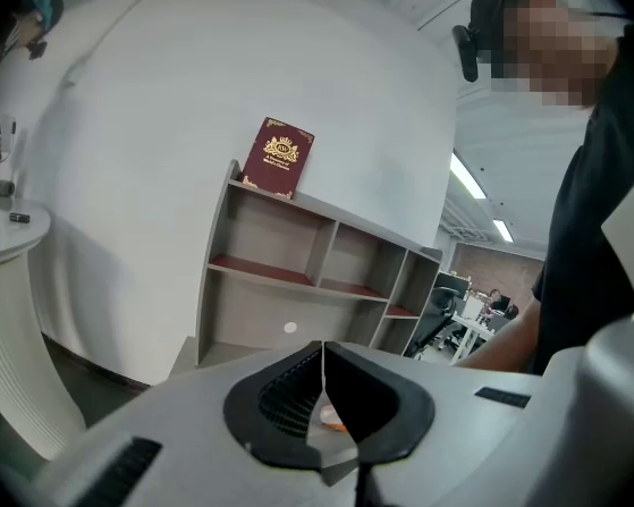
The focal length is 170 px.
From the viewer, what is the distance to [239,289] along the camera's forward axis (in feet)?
1.801

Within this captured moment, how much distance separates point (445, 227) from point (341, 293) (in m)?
4.765

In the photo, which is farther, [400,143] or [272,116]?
[400,143]

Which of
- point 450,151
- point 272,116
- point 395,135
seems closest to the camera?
point 272,116

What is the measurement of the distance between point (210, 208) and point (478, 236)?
5593 mm

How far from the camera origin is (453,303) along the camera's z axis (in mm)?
973

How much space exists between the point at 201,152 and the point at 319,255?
1.626 ft

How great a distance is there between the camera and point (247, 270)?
1.470 ft

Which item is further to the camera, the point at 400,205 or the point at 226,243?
the point at 400,205

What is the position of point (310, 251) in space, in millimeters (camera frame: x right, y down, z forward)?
(-25, -8, 612)

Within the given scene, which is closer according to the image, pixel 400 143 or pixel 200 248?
pixel 200 248

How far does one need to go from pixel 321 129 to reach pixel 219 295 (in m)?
0.678

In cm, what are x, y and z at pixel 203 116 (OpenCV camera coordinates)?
(-36.1, -43.9, 40.3)

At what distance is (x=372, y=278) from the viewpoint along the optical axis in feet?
2.358

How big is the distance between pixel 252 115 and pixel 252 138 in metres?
0.088

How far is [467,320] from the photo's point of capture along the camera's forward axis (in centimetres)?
189.0

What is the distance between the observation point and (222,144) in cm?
44.6

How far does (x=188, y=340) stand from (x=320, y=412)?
49.3 centimetres

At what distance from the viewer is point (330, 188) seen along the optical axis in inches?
23.30

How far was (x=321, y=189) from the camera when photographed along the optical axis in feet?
1.909

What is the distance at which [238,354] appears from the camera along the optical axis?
1.702 ft

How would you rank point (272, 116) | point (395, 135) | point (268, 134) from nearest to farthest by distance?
point (268, 134)
point (272, 116)
point (395, 135)

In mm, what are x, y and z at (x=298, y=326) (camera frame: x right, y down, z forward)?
(-73, 289, 648)
